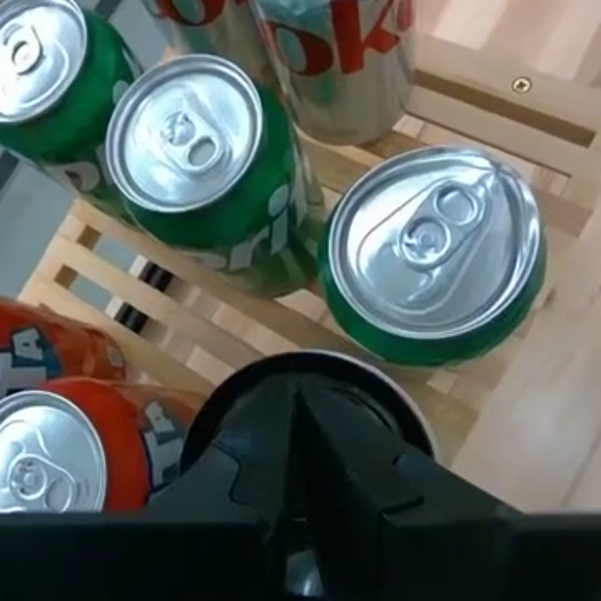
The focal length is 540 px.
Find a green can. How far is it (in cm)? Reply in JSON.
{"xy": [211, 172], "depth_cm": 16.6}
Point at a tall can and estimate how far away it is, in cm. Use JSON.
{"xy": [341, 40], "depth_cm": 19.8}
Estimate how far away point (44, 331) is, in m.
0.229
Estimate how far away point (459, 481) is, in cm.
6.4
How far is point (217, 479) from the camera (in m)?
0.064
